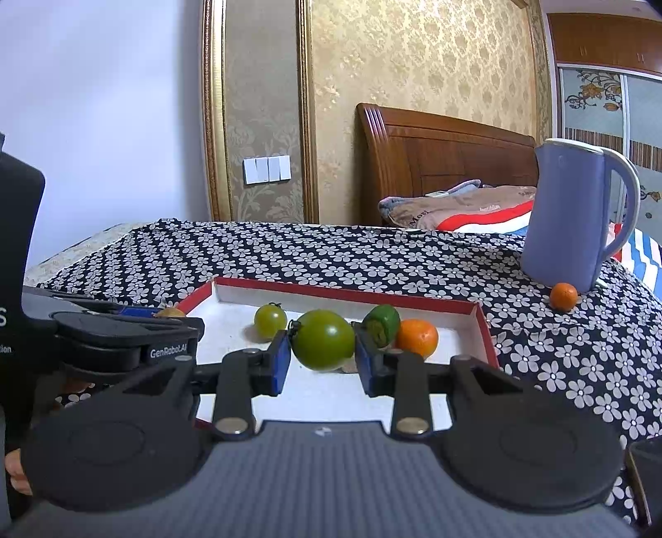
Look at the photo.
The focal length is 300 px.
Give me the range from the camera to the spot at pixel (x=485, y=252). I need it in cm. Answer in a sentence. The distance from the camera to the spot at pixel (x=485, y=252) is 51.4 centimetres.
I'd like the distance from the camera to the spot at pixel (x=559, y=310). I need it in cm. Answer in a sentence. Looking through the camera, the spot at pixel (x=559, y=310) is about 32.7 centimetres away.
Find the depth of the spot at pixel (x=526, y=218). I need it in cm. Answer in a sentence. The estimated depth of the spot at pixel (x=526, y=218) from the camera is 122.7 centimetres.
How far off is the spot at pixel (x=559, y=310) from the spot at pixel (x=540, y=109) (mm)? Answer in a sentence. As the crow flies, the spot at pixel (x=540, y=109) to the spot at pixel (x=559, y=310) is 2661 millimetres.
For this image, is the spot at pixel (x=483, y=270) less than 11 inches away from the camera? no
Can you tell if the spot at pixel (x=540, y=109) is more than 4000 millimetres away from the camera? no
